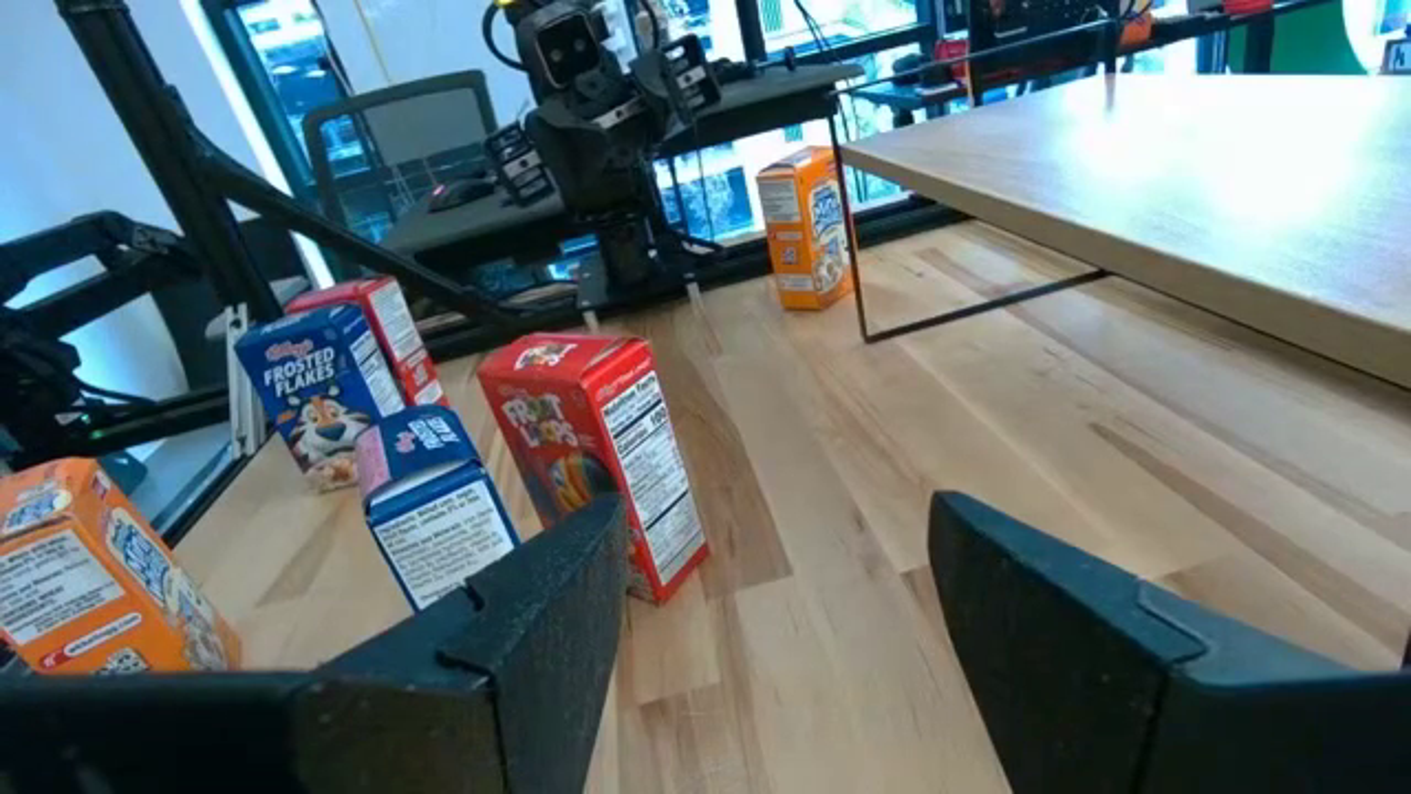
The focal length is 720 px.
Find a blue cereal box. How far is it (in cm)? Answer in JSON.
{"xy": [444, 532], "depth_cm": 23.7}
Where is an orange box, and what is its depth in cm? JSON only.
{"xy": [801, 199], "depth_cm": 58.1}
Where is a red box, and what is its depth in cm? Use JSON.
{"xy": [569, 387], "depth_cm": 29.0}
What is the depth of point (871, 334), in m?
0.558
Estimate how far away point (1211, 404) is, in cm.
38.0
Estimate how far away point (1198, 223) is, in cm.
21.8
